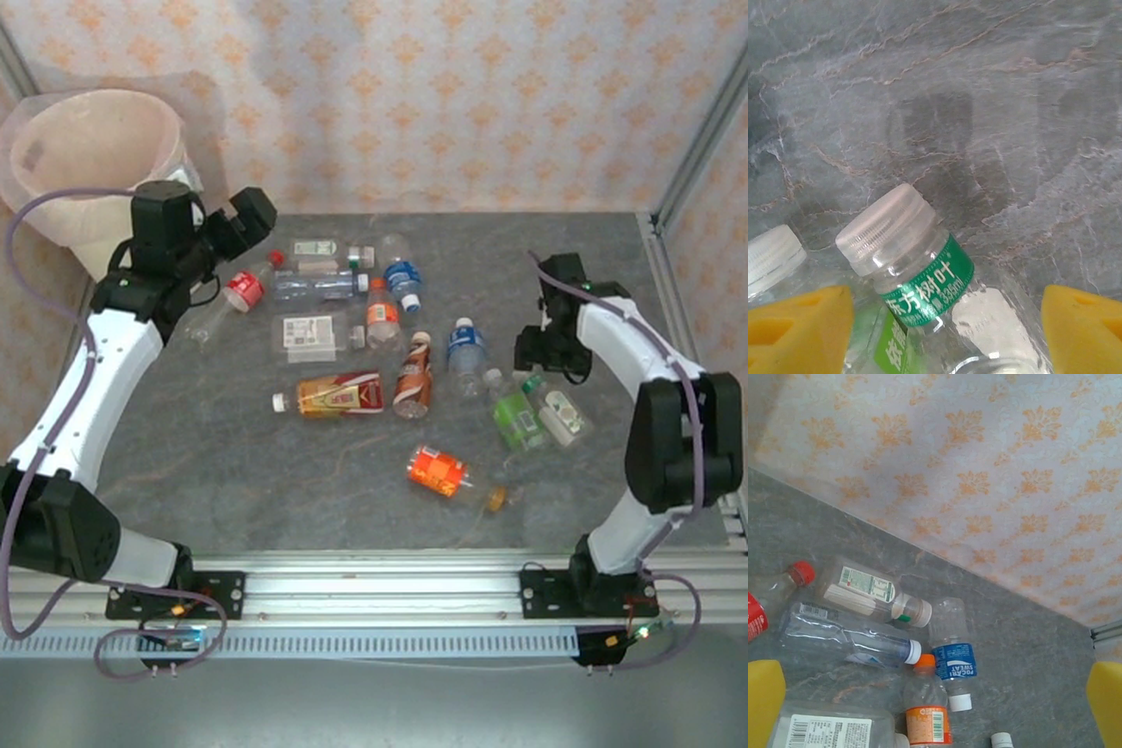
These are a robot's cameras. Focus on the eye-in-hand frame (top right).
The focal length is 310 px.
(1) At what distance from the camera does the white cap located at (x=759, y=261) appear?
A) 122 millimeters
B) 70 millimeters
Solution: A
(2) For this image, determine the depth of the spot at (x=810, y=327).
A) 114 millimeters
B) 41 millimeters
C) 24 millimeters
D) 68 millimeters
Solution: D
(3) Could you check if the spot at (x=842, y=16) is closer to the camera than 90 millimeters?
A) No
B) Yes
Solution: A
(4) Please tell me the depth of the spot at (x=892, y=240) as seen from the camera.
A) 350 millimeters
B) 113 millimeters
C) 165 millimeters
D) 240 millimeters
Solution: B
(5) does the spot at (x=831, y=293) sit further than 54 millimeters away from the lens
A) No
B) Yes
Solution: B
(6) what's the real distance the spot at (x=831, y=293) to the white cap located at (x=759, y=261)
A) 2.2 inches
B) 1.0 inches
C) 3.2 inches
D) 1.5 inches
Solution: A
